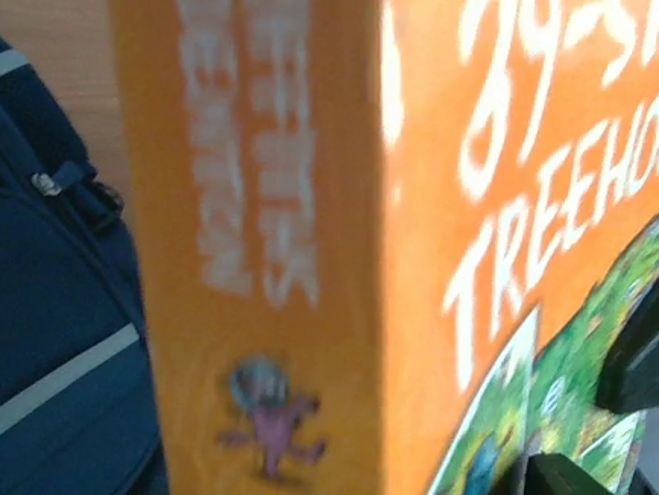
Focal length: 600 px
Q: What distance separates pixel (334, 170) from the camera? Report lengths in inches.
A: ~2 in
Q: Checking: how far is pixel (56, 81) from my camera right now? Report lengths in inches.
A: ~19 in
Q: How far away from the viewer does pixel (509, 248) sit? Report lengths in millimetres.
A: ~64 mm
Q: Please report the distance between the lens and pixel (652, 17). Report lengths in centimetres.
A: ~8 cm
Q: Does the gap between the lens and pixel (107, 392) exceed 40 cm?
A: no
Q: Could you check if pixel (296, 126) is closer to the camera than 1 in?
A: no
